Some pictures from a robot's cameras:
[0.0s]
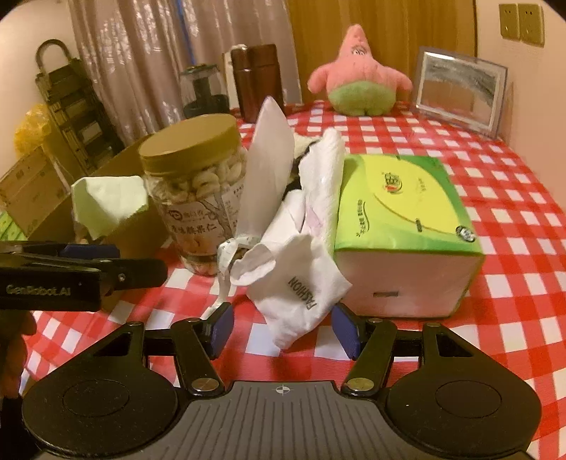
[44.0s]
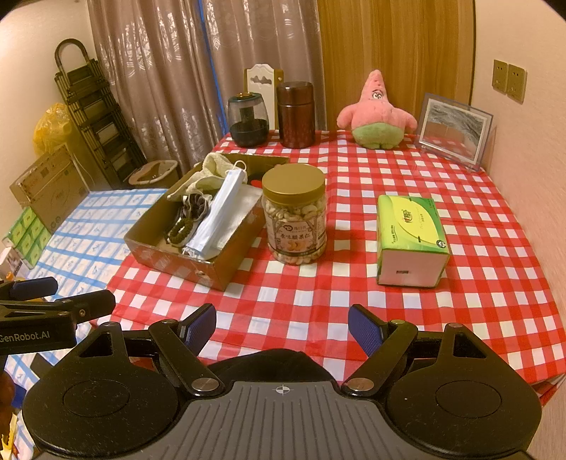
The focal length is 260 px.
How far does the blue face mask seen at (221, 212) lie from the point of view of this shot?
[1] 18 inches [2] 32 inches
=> 1
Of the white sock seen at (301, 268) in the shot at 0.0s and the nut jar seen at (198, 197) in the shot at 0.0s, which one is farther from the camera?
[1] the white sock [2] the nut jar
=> 2
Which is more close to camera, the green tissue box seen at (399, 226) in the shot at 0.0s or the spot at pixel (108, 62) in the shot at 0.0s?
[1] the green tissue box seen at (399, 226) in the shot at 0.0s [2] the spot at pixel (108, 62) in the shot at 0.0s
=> 1
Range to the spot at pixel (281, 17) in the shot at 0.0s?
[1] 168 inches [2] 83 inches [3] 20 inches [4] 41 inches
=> 4
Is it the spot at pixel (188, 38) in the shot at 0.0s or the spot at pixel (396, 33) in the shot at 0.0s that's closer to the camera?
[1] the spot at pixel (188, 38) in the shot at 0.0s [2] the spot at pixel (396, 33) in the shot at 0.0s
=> 2
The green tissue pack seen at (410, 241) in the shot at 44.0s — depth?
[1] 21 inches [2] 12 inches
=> 2
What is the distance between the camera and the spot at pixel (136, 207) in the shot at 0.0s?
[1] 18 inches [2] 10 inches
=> 2
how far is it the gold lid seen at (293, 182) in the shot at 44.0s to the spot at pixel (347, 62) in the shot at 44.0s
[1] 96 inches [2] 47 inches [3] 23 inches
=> 3
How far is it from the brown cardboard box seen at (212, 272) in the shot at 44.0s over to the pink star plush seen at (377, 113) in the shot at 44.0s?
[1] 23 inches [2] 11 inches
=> 1
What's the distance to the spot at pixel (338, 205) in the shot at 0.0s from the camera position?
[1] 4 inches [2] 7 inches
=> 2
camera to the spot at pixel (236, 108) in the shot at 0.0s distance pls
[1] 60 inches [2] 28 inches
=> 2
